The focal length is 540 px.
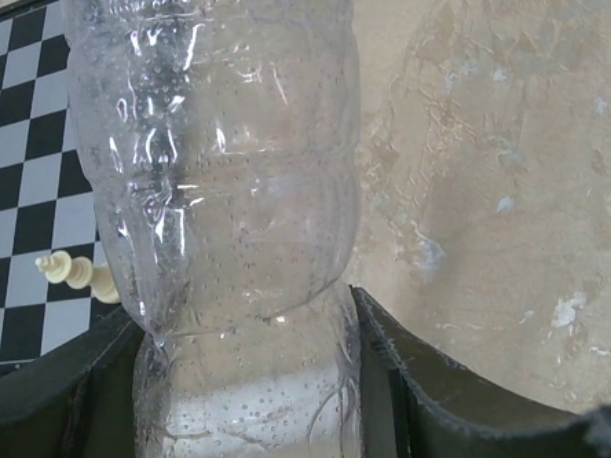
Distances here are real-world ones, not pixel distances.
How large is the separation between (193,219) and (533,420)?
0.179ft

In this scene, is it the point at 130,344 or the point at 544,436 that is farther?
the point at 130,344

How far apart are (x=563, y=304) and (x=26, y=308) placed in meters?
0.31

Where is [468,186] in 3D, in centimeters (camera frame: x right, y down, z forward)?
(8.7, -2.3, 28.8)

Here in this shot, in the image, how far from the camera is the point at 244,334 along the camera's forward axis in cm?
9.1

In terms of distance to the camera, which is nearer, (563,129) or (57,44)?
(563,129)

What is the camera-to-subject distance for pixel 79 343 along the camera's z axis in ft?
0.33

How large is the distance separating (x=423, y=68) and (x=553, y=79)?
0.07 meters

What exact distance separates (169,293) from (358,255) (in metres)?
0.22

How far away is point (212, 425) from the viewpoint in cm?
9.0

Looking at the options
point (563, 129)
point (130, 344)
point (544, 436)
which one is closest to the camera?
point (544, 436)

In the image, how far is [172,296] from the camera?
0.09 m

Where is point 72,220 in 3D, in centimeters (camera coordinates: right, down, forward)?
(-15.4, -0.5, 34.8)

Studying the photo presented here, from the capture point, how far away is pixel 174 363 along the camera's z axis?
9.1 centimetres

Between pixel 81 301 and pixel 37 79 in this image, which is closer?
pixel 81 301

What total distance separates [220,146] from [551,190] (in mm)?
235

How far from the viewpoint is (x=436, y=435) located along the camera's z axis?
6.7 cm

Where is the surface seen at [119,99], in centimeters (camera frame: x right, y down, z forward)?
(-3.0, -2.0, 8.3)

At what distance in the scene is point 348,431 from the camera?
0.325ft

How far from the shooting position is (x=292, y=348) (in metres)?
0.09

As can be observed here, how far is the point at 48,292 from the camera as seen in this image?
0.34 metres

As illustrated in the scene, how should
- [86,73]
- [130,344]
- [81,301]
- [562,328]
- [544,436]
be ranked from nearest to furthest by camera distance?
1. [544,436]
2. [86,73]
3. [130,344]
4. [562,328]
5. [81,301]

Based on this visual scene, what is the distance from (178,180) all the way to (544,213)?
0.769 ft
